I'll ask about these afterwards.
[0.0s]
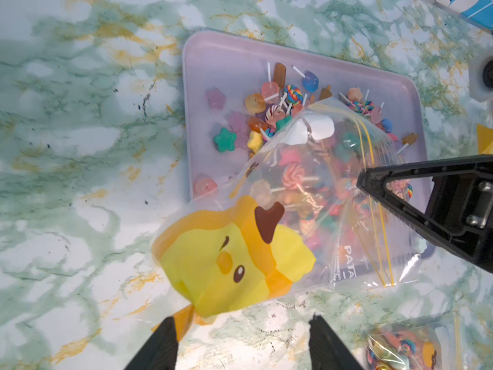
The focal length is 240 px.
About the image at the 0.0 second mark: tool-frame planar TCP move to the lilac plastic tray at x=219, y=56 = left by 22 millimeters, up by 100 millimeters
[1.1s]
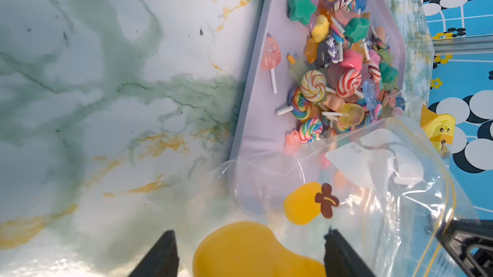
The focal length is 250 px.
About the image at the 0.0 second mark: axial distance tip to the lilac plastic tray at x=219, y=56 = 243 millimeters
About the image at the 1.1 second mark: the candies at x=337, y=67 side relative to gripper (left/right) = right
